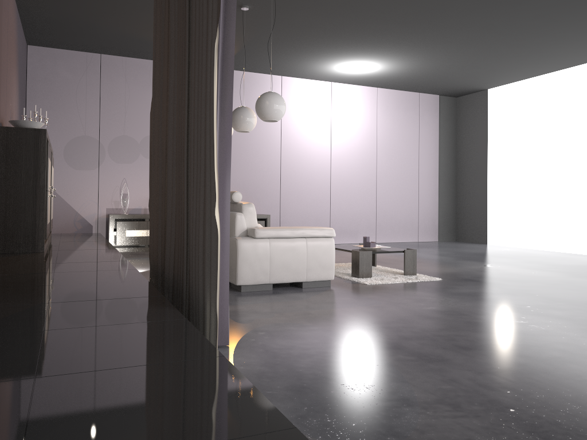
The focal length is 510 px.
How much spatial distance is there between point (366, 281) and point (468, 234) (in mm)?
6039

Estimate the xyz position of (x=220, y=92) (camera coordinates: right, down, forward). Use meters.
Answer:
(-0.37, -0.53, 2.61)

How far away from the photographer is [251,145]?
8.74 meters

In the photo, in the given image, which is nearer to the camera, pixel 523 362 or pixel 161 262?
pixel 523 362

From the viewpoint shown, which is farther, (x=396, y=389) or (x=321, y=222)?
(x=321, y=222)

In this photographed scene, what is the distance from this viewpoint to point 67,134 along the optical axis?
7.56 metres

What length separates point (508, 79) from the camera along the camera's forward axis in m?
9.07

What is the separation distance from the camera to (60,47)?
745cm

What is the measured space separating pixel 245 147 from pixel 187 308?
6.13 m

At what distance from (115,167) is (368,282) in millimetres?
4767

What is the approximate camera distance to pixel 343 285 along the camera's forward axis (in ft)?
15.4

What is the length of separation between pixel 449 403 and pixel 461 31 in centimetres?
571

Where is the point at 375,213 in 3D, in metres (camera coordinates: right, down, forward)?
(1.57, 0.37, 9.75)

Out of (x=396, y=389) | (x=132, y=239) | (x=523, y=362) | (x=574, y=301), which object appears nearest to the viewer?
(x=396, y=389)

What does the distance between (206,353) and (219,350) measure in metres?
1.11

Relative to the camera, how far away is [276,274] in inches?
171

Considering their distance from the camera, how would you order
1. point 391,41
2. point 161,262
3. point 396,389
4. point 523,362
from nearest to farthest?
point 396,389, point 523,362, point 161,262, point 391,41

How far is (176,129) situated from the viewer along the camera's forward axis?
2982 millimetres

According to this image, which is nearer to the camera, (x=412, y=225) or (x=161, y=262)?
(x=161, y=262)

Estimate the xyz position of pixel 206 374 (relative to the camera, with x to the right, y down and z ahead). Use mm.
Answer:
(-229, 473, 1332)

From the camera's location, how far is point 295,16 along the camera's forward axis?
6.11m

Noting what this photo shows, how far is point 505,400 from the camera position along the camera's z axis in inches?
77.4

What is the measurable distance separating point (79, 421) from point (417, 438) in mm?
1076
